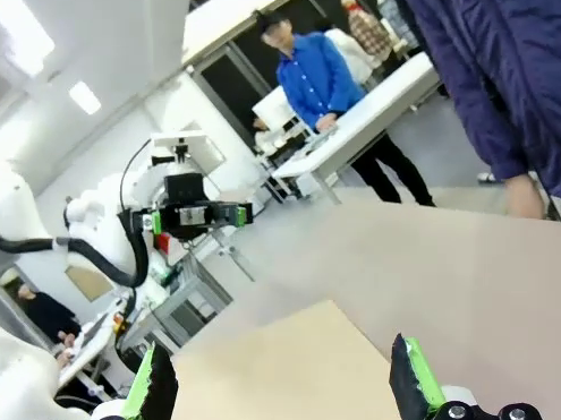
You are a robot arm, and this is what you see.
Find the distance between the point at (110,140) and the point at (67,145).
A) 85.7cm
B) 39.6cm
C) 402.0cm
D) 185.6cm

A

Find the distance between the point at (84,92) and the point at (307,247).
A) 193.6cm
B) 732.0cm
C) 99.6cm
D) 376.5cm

D

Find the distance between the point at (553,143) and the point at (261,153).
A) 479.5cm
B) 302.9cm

A

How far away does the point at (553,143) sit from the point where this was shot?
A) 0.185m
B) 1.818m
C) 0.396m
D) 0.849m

C

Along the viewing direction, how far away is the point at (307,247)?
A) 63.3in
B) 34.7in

B

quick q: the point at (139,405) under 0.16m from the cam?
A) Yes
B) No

A

